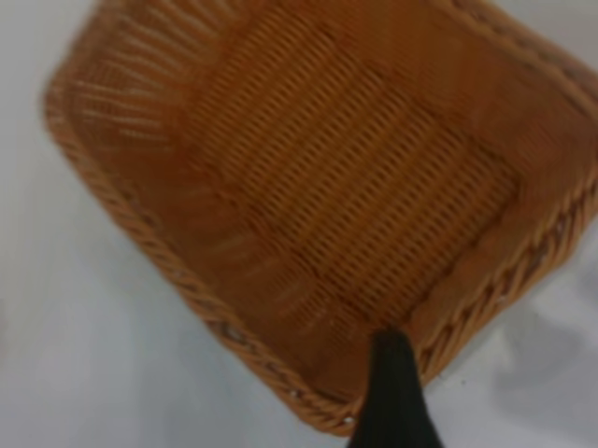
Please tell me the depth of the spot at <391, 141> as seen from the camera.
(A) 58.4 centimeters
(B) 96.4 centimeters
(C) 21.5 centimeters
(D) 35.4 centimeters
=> (D) 35.4 centimeters
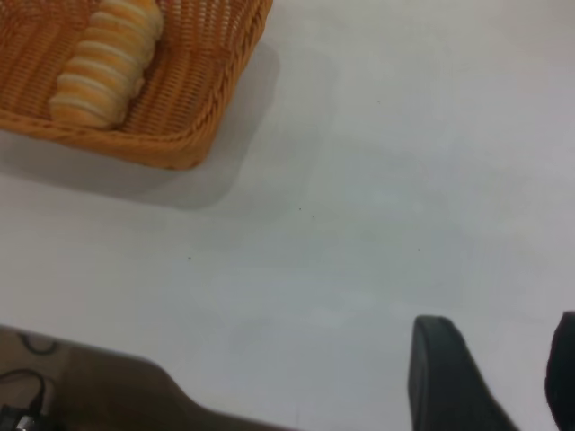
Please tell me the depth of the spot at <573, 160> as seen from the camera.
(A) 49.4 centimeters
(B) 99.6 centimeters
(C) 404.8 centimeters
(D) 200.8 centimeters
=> (A) 49.4 centimeters
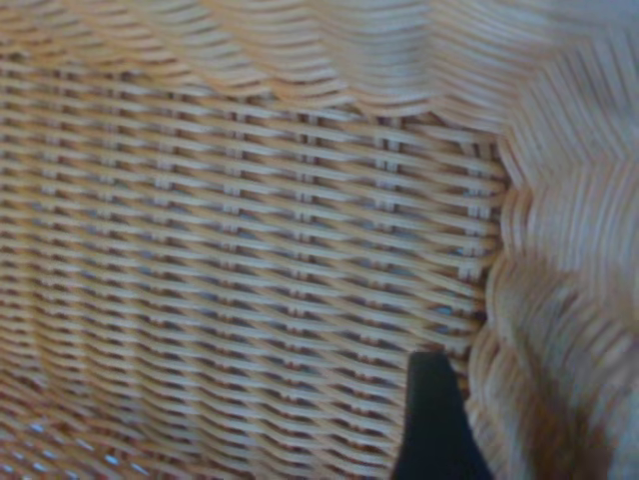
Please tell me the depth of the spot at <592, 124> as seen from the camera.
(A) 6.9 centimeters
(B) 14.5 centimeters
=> (B) 14.5 centimeters
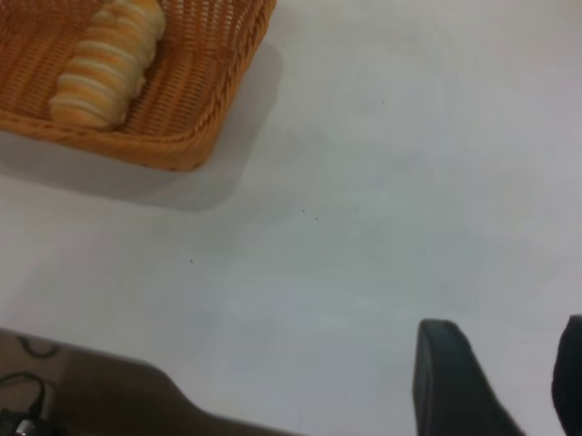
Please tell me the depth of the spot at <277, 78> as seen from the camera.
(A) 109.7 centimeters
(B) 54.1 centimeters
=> (B) 54.1 centimeters
